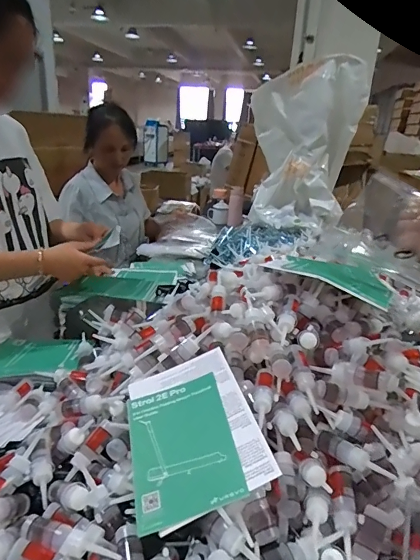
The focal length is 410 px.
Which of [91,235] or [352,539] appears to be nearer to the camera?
[352,539]

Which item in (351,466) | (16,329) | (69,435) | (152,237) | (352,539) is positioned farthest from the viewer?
(152,237)

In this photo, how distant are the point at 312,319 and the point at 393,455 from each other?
225 mm

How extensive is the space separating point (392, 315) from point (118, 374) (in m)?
0.492

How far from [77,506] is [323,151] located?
1.459 meters

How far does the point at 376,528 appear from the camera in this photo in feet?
1.494

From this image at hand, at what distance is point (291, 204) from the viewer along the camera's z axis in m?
1.603

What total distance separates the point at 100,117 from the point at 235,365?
3.866ft

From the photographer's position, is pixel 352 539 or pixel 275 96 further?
pixel 275 96

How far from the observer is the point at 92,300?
0.854 meters

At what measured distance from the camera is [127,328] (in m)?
0.790

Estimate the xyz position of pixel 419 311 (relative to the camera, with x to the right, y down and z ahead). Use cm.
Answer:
(40.6, 6.1, 80.3)

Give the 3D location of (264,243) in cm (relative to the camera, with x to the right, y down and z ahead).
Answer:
(15.5, -10.4, 119.0)

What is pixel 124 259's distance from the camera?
1638 millimetres

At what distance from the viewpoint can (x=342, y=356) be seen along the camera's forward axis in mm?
619

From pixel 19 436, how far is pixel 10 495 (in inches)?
5.40

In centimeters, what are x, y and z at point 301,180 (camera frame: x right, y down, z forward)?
(34.5, -37.4, 156.6)

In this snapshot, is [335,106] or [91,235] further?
[335,106]

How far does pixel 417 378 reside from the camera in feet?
2.170

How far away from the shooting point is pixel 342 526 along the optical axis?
456 mm

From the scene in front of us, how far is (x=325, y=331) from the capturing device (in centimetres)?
65.5

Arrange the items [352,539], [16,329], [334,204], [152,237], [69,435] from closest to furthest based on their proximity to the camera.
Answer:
[352,539] → [69,435] → [16,329] → [334,204] → [152,237]

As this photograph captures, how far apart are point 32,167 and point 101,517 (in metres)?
0.831
